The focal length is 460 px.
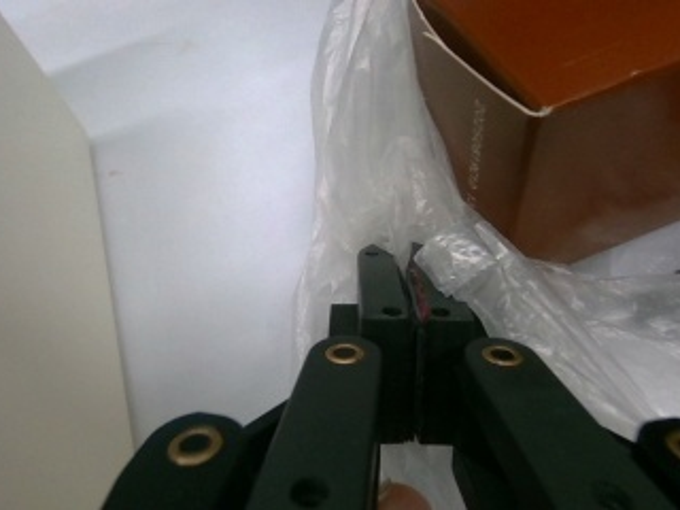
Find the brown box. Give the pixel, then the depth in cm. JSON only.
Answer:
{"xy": [627, 117], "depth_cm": 7.3}

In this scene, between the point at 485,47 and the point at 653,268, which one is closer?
the point at 485,47

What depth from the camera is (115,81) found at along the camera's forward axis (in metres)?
0.192

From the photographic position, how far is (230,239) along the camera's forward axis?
138mm

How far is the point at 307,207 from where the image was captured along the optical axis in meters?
0.138

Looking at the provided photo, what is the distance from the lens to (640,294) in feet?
0.309

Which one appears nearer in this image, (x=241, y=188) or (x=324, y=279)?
(x=324, y=279)

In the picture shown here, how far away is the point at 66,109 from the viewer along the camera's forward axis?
0.163 m

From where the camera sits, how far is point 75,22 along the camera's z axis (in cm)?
22.7

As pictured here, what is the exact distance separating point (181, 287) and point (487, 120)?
0.310ft

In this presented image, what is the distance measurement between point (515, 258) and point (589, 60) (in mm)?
36

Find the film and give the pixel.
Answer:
(434, 260)

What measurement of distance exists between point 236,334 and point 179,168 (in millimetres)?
67

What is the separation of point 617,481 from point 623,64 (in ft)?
0.193

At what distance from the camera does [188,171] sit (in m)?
0.156

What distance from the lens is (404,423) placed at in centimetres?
6.6

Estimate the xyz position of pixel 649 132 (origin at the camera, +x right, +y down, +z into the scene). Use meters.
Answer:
(0.054, -0.021, 0.078)

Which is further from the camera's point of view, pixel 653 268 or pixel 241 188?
pixel 241 188

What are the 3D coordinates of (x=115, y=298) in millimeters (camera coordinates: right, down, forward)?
(-65, 13, 135)
